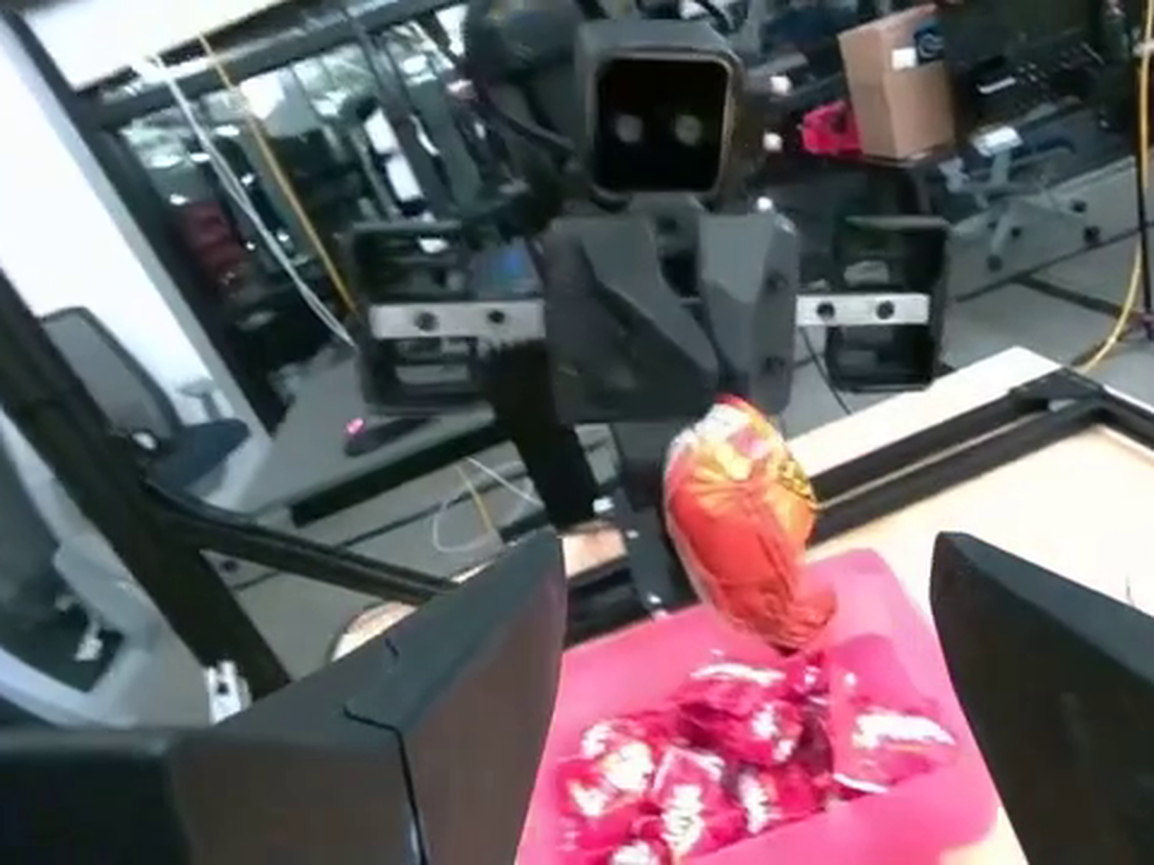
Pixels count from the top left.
- Would you mind estimating how wide the candy is? Tell me briefly.
- The candy: about 1.2in.
- How long is the candy, measured along its longest visible side? Tell me briefly.
- About 2.2in.
- For this image, determine the depth of the candy. Tell me briefly.
- I'd estimate 6.5in.
